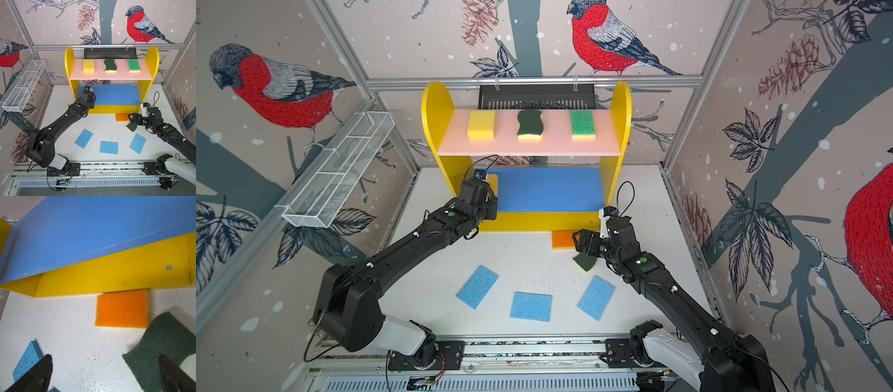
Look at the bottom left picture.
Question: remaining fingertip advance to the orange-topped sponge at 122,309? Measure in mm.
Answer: Around 134 millimetres to go.

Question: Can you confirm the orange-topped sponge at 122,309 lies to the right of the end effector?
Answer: yes

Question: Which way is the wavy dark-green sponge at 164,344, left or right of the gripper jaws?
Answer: From what I can see, right.

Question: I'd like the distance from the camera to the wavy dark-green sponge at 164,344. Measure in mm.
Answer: Somewhere near 177 millimetres.

